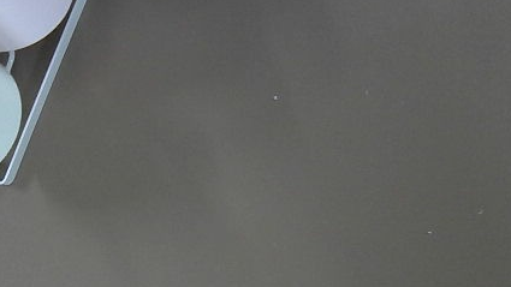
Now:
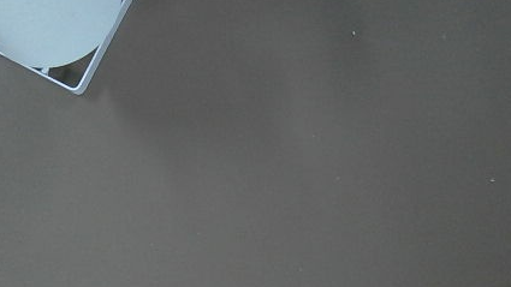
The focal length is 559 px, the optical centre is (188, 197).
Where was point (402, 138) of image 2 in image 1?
[335, 198]
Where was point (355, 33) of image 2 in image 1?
[278, 97]
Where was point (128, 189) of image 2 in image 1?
[66, 274]
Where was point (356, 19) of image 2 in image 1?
[277, 83]
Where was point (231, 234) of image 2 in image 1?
out of view
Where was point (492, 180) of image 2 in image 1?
[429, 232]
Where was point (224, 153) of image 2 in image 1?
[159, 229]
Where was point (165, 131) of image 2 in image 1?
[98, 213]
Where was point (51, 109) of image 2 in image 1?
out of view
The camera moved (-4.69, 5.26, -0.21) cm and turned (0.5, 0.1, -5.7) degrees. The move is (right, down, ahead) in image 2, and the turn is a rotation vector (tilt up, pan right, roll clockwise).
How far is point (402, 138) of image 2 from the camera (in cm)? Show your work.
In image 1: (335, 198)
Lens distortion: small
With the camera's turn undone = (335, 198) rotated by (-0.5, -0.1, 5.7) degrees = (333, 217)
Disparity in y = 217 - 138 = 79 px
Pixels from centre = 217 - 197 = 20 px
Depth = (focal length * move down - pixels from centre * move ahead) / disparity = (559 * 5.26 - 20 * (-0.21)) / 79 = (2940.34 - (-4.2)) / 79 = 2944.54 / 79 = 37.3 cm
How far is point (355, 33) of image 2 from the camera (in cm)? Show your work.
In image 1: (278, 97)
Lens distortion: small
With the camera's turn undone = (278, 97) rotated by (-0.5, -0.1, 5.7) degrees = (286, 111)
Disparity in y = 111 - 33 = 78 px
Pixels from centre = 111 - 197 = -86 px
Depth = (focal length * move down - pixels from centre * move ahead) / disparity = (559 * 5.26 - (-86) * (-0.21)) / 78 = (2940.34 - 18.06) / 78 = 2922.28 / 78 = 37.5 cm
